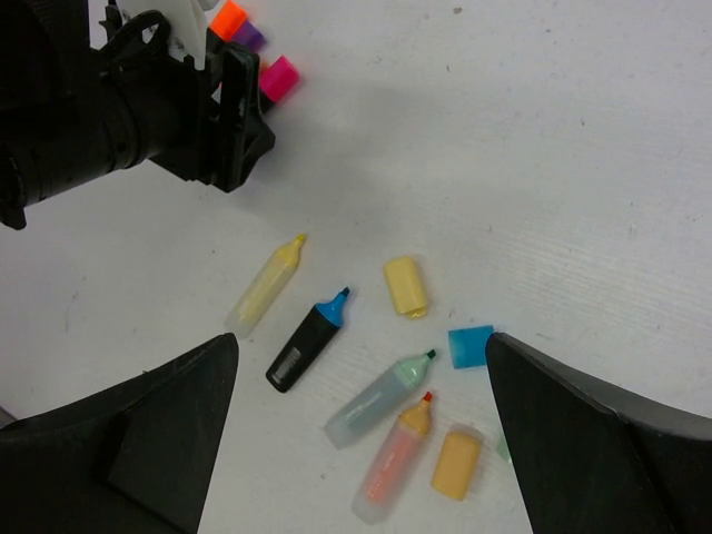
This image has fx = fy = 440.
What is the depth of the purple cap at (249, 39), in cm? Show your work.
Physical size ≈ 2.3 cm
Opposite edges: (239, 29), (258, 49)
Size in the image = √((258 − 239)² + (49 − 29)²) = 28 px
Distance = focal length × physical size ÷ size in the image = 440 × 2.3 ÷ 28 = 36.1 cm
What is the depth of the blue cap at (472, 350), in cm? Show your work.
Physical size ≈ 2.5 cm
Opposite edges: (470, 328), (475, 366)
Size in the image = √((475 − 470)² + (366 − 328)²) = 38 px
Distance = focal length × physical size ÷ size in the image = 440 × 2.5 ÷ 38 = 28.9 cm
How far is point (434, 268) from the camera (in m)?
0.32
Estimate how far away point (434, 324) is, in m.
0.32
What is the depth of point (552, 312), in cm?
28.9
